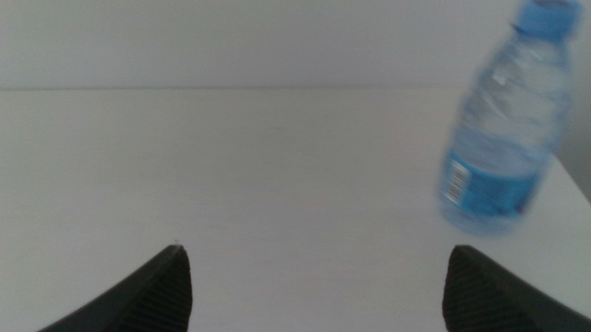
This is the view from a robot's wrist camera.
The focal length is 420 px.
Measure how far the blue cap is from the gripper's fingertips. Answer in cm. Use a full sentence. Answer: The straight-line distance between the gripper tips and the blue cap is 19.8 cm.
